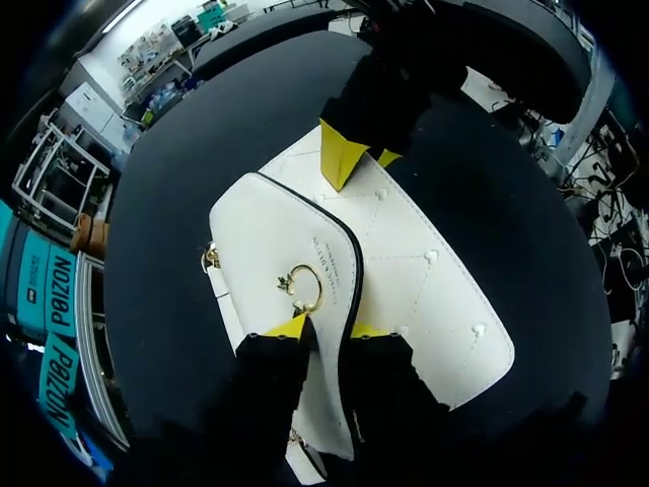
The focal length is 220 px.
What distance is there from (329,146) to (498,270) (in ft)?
0.500

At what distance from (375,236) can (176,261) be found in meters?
0.212

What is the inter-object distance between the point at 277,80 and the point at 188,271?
1.052ft

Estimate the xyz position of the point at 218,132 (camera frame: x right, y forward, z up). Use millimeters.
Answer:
(-158, 263, 163)

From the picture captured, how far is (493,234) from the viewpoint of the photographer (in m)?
0.134

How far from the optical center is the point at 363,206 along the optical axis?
0.122m

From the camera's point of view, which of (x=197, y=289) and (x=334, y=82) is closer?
(x=197, y=289)

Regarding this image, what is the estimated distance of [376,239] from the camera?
114 millimetres

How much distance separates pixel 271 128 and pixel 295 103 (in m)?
0.051

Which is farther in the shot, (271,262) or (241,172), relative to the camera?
(241,172)

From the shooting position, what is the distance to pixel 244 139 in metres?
0.236

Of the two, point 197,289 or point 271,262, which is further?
point 197,289

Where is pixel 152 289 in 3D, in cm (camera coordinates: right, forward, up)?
(-21.2, 19.8, -6.0)

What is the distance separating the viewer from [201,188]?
226 mm

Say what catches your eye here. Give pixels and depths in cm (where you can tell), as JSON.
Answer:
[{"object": "gold ring clasp", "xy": [301, 286]}, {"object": "bag", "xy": [406, 254], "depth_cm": 10.7}]

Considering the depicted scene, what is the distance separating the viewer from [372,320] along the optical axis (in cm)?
10.5

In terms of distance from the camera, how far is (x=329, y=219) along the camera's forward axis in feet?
0.392

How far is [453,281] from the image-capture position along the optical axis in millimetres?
93
